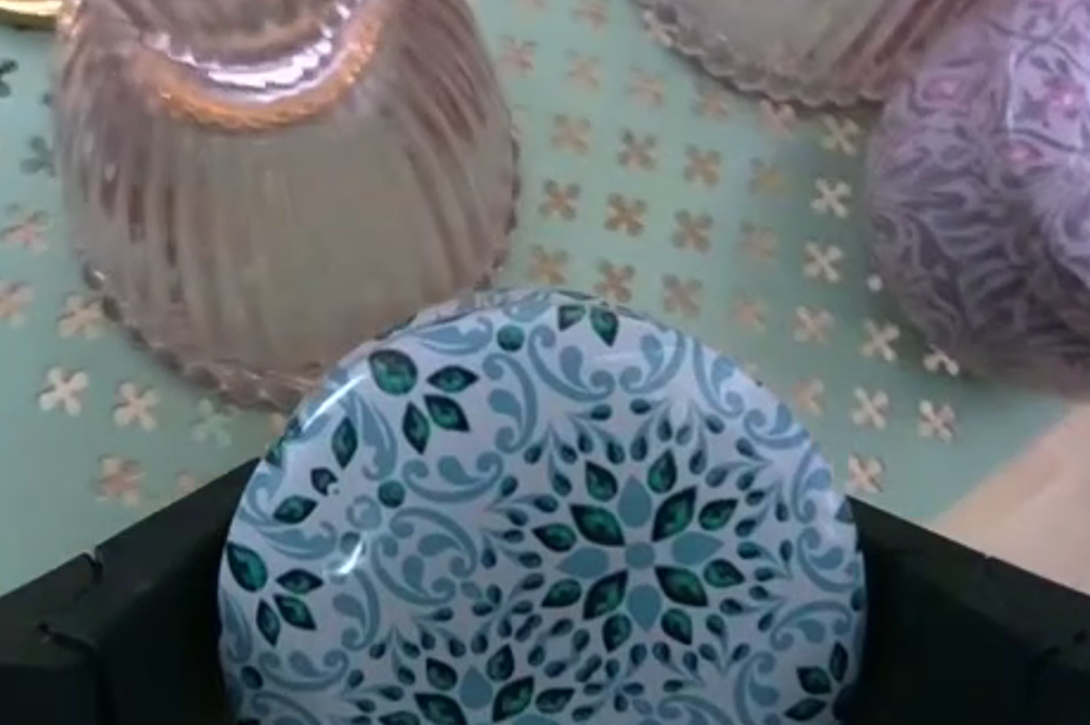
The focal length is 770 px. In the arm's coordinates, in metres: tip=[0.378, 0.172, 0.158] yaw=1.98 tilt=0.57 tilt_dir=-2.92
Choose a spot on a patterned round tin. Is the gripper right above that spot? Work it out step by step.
Patterned round tin: at (543, 546)
Spot straight below the gripper: (513, 491)
Error right in the picture ≈ -0.005 m, ignoring height (the point only appears right of the landing spot because of the viewpoint)
Error up in the picture ≈ -0.007 m
Picture right, in the arm's axes = (cos(yaw), sin(yaw)) = (cos(1.98), sin(1.98)) = (-0.398, 0.917)
Picture up, in the arm's axes = (-sin(yaw), cos(yaw)) = (-0.917, -0.398)
Move = error right × picture right + error up × picture up = -0.005 × (-0.398, 0.917) + (-0.007) × (-0.917, -0.398) = (0.008, -0.002) m
Target = tip + move = (0.378, 0.172) + (0.008, -0.002) = (0.386, 0.170) m
Distance to move = √(0.008² + (-0.002)²) = 0.008 m
Lined up (within 0.02 m)? 0.008 < 0.02, so yes
